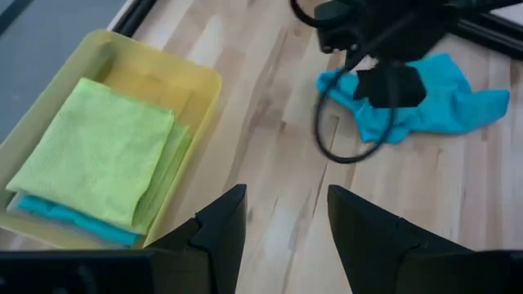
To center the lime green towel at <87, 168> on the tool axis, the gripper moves 21.1 centimeters left and 6.7 centimeters down.
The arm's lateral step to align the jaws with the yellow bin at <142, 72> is 19.5 centimeters left.
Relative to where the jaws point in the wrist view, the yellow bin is 3.0 centimeters up.
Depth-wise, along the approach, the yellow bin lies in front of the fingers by 31.7 centimeters.
